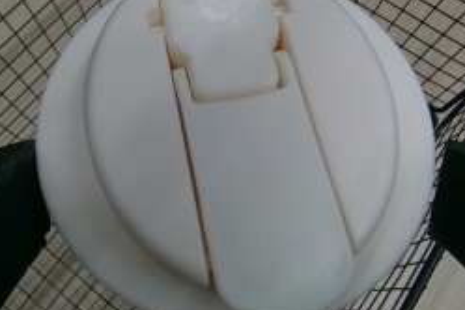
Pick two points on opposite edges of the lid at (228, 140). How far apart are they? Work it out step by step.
Actual size ≈ 6.9 cm
Edges: (117, 4), (356, 295)
Apparent size = √((356 - 117)² + (295 - 4)²) = 377 px
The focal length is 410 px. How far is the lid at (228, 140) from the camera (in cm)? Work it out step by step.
Depth = focal length · actual size / apparent size = 410 · 6.9 / 377 = 7.5 cm
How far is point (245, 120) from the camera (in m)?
0.069
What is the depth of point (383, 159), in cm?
6.8
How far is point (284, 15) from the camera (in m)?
0.078
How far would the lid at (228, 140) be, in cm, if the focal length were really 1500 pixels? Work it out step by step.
Depth = focal length · actual size / apparent size = 1500 · 6.9 / 377 = 27.5 cm
